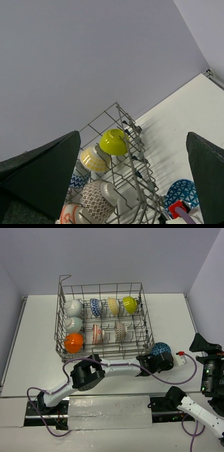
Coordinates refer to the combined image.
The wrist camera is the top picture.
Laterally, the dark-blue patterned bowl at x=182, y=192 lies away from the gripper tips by 10.5cm right.
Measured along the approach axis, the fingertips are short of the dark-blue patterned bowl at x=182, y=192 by 5.1cm.
